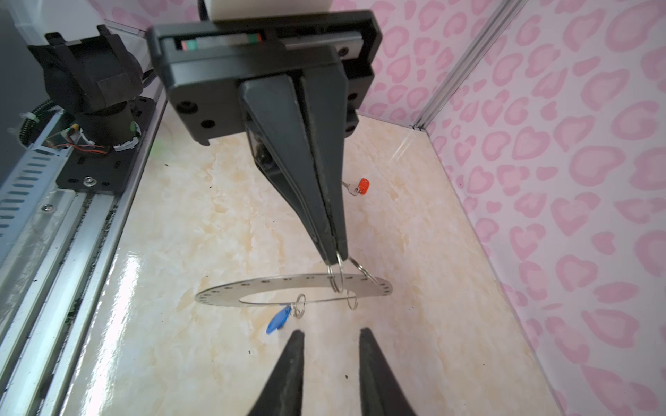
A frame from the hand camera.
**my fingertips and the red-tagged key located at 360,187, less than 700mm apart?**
Yep

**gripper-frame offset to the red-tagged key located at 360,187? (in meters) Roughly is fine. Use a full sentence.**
The hand-frame displacement from the fingertips to the red-tagged key located at 360,187 is 0.07m to the right, 0.11m down and 0.42m forward.

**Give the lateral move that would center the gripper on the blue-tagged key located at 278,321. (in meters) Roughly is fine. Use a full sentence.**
The lateral offset of the blue-tagged key located at 278,321 from the gripper fingertips is 0.07m to the left.

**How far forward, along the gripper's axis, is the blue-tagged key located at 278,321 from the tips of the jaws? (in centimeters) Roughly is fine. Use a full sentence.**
The approach-axis offset between the TCP and the blue-tagged key located at 278,321 is 16cm.

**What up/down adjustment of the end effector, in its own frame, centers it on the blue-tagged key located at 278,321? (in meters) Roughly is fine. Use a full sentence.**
The gripper's vertical error to the blue-tagged key located at 278,321, expressed in its own frame, is 0.19m down.

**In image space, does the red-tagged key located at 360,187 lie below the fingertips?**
Nope.

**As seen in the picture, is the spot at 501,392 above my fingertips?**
Nope.

